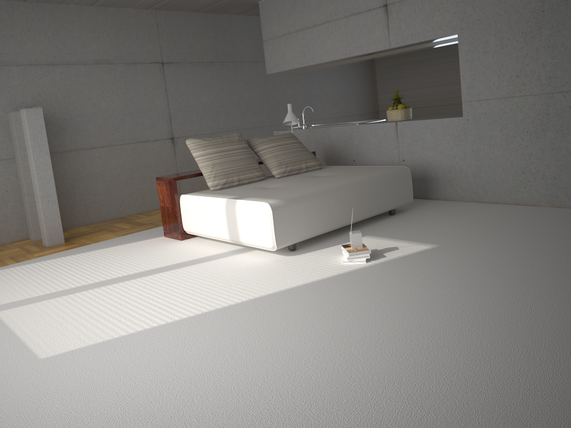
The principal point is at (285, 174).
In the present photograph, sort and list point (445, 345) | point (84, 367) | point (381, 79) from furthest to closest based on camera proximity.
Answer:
point (381, 79) > point (84, 367) > point (445, 345)

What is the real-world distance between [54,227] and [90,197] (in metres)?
1.27

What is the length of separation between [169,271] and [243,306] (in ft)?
4.11

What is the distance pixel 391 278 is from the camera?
11.8ft

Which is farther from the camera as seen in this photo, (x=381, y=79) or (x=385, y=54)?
(x=381, y=79)

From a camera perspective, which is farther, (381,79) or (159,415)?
(381,79)

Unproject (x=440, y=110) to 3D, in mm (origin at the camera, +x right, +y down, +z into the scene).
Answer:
(3292, -1374, 10488)

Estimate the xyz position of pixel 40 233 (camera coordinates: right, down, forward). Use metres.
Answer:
(-3.20, 0.77, 6.44)

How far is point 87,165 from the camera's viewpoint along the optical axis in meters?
7.18

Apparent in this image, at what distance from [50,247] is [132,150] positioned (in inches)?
85.6

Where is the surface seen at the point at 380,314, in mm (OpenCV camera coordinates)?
(578, 853, 3013)

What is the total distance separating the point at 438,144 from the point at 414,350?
3964 mm

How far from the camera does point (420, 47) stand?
6643mm

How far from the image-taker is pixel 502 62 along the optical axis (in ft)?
17.5

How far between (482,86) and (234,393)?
14.9 ft

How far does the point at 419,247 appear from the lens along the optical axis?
429 cm

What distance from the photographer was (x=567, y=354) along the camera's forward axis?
233 centimetres

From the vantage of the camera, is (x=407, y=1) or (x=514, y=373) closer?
(x=514, y=373)

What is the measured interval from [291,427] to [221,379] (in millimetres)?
557

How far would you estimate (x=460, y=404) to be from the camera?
6.70 ft

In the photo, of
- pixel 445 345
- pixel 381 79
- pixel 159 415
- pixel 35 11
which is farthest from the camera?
pixel 381 79

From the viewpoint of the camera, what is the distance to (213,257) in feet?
15.4

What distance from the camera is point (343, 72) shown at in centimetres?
1083
